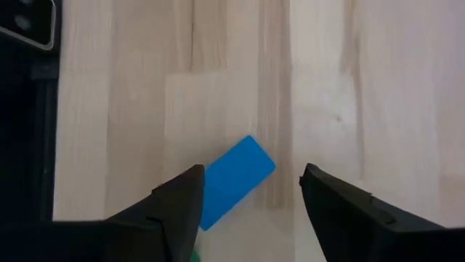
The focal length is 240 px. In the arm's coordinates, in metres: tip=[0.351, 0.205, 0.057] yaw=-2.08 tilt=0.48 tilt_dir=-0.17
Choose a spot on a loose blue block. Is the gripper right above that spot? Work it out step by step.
Loose blue block: pixel (232, 180)
Going straight down, the gripper lands at: (262, 166)
Gap right in the image: about -0.019 m
Gap up in the image: about -0.008 m
Image right, in the arm's axes = (cos(yaw), sin(yaw)) = (cos(-2.08), sin(-2.08)) = (-0.487, -0.873)
Image up, in the arm's axes = (-sin(yaw), cos(yaw)) = (0.873, -0.487)
Move = gap right * image right + gap up * image up = -0.019 * (-0.487, -0.873) + (-0.008) * (0.873, -0.487) = (0.002, 0.020) m
Target = tip + move = (0.351, 0.205) + (0.002, 0.020) = (0.353, 0.225) m
Length of the move = sqrt(0.002^2 + 0.020^2) = 0.02010 m
Lined up (within 0.02 m)? 0.02010 >= 0.02, so no
